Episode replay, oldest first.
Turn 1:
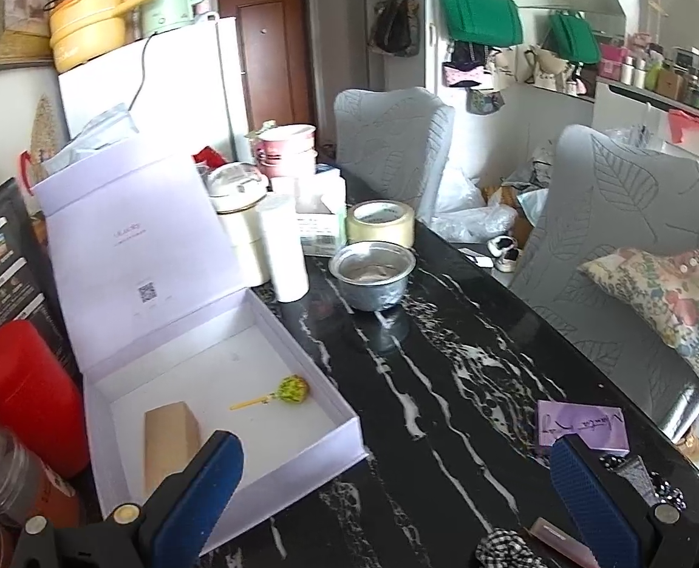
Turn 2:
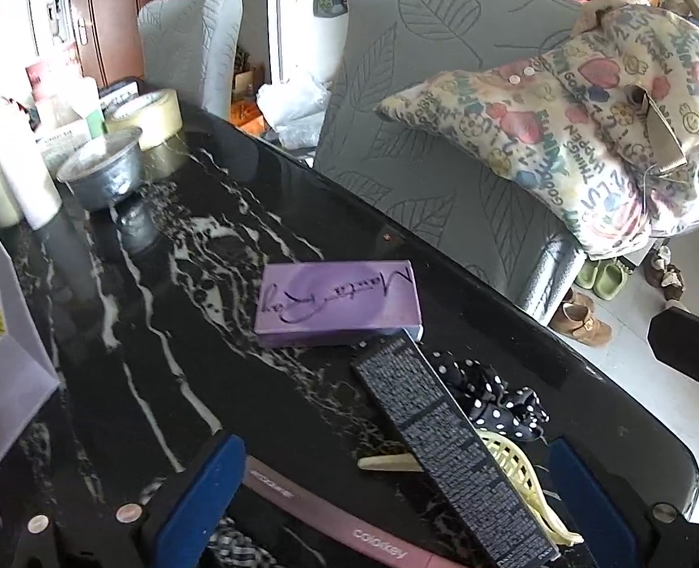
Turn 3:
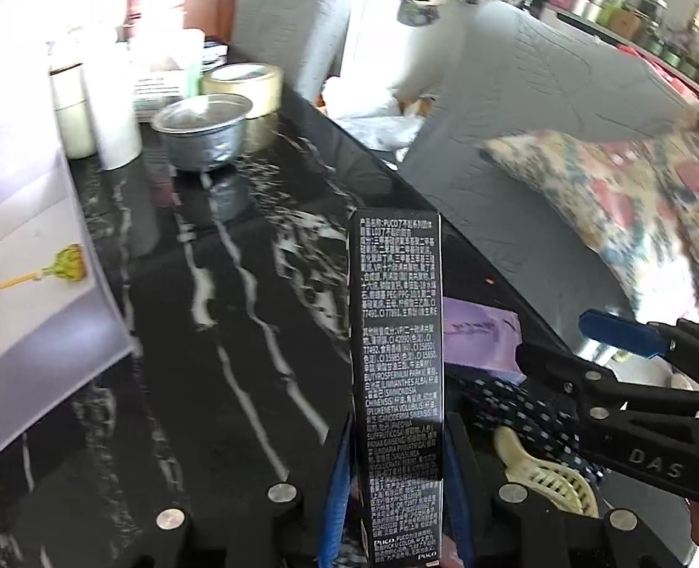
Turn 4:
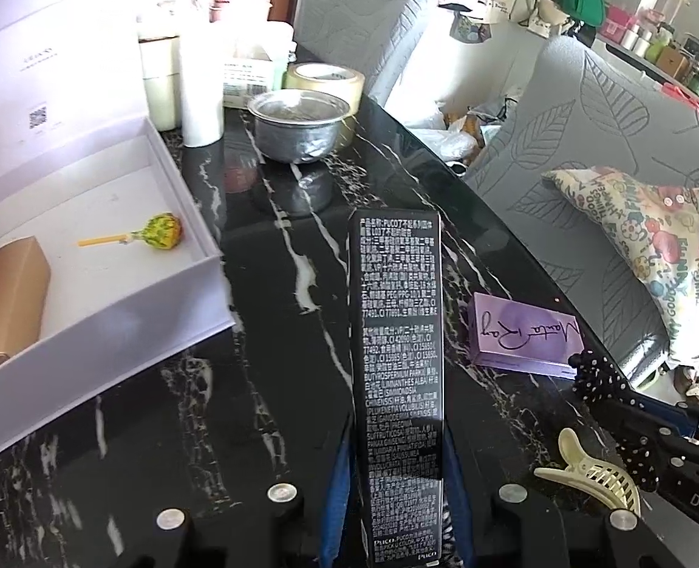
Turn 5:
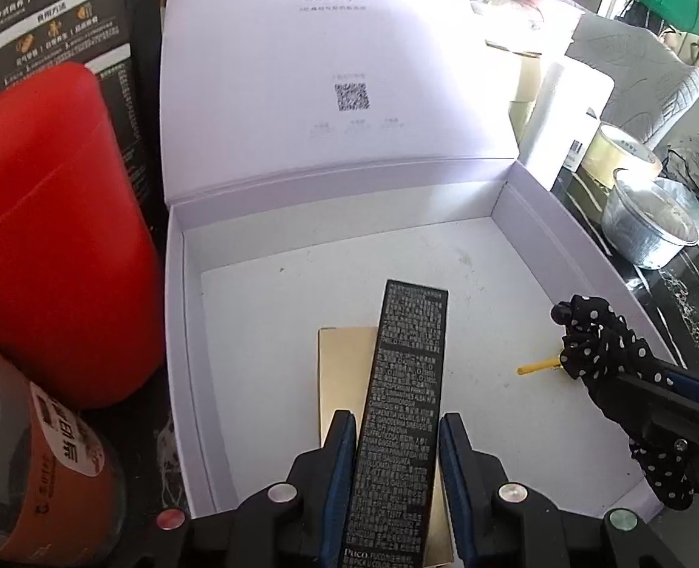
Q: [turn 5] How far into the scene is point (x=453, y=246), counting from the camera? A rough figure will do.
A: approximately 0.24 m
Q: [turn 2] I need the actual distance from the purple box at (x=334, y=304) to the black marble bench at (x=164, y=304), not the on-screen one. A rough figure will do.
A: approximately 0.12 m
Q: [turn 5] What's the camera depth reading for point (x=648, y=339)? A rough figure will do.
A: approximately 0.15 m
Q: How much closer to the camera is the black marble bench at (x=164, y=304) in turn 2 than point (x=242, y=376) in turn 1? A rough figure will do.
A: 0.15 m
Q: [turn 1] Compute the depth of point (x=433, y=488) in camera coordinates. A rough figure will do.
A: approximately 0.26 m
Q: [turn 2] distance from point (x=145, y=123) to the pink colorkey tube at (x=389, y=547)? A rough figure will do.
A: approximately 0.48 m
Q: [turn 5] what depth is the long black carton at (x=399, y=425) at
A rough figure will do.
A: approximately 0.11 m
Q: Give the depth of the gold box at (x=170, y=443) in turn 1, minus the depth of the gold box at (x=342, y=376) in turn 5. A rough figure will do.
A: 0.13 m
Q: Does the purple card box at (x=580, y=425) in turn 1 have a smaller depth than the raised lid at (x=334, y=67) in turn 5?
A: no
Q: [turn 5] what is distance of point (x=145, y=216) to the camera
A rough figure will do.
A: approximately 0.23 m
